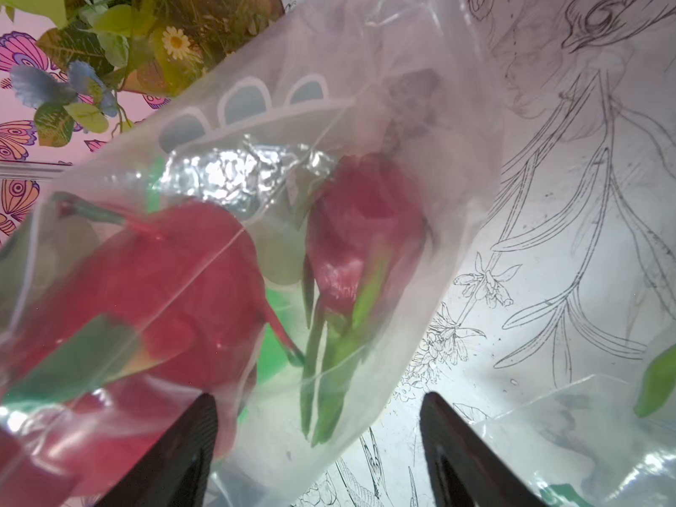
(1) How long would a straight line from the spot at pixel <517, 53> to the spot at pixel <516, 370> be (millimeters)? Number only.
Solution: 201
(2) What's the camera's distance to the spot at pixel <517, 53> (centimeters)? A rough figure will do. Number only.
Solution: 19
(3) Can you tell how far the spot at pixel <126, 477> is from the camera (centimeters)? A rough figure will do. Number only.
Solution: 6
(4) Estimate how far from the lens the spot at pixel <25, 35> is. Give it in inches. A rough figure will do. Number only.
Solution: 16
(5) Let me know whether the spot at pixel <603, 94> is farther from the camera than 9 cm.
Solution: Yes.
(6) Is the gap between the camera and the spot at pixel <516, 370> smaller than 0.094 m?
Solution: No.
